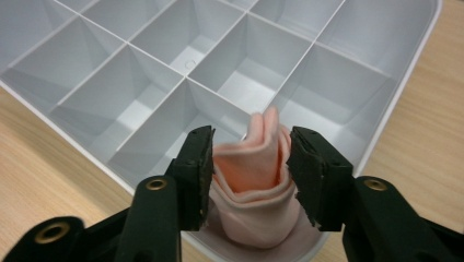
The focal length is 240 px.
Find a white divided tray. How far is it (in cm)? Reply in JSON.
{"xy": [132, 71], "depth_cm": 20.7}
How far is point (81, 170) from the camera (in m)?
0.204
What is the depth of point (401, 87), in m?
0.131
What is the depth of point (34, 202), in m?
0.195
